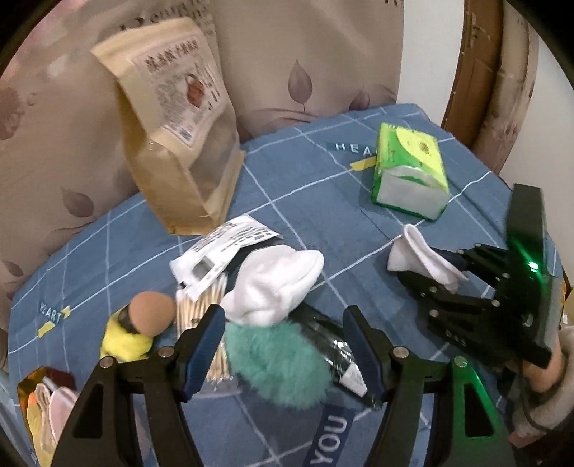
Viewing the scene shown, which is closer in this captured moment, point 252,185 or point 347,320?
point 347,320

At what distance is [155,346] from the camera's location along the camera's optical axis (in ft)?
0.60

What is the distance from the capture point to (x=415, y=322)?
0.18m

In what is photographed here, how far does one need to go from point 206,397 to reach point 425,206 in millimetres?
312

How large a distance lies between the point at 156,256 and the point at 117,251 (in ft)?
0.27

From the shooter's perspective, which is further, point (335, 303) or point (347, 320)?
point (335, 303)

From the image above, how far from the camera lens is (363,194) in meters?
0.27

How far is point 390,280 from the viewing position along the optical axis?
20.5 centimetres

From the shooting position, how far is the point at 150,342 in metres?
0.17

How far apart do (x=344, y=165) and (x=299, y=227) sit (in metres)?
0.14

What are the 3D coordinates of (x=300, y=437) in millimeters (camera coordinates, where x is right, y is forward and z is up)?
(15, 134, -159)

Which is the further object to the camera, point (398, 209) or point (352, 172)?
point (352, 172)

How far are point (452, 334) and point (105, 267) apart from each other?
0.42 metres

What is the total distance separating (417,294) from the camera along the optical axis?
19.3cm

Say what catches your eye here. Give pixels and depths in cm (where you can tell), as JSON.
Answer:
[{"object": "sock", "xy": [276, 284], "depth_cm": 14.5}, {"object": "orange wrapper", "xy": [24, 390]}, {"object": "dark packet", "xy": [334, 352], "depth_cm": 16.1}, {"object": "teal fluff", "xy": [276, 363]}, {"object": "yellow toy", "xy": [126, 341], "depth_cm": 15.4}]

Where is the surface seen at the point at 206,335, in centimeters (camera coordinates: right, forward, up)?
(-3.3, 8.5, -3.8)

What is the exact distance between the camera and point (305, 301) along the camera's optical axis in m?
0.20

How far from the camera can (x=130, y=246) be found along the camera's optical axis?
26.0cm
